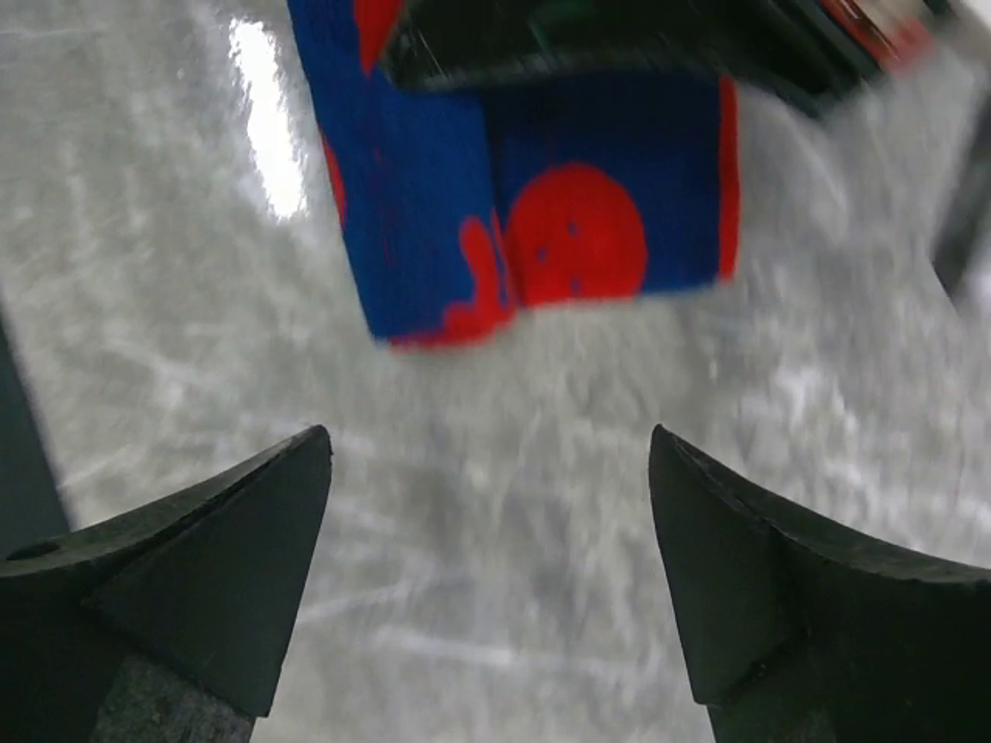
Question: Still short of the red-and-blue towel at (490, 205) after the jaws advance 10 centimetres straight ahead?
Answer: No

